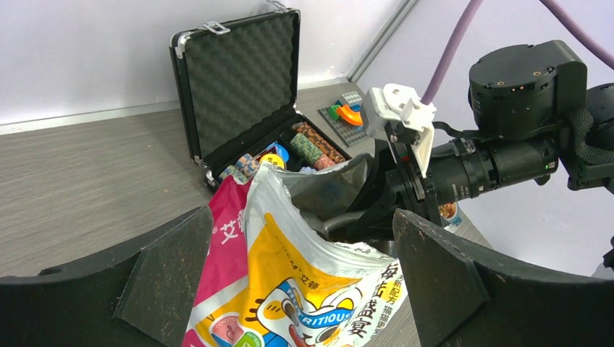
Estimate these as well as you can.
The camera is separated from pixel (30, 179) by 42.3 cm.
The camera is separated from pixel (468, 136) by 28.8 cm.
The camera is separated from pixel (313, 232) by 21.9 cm.
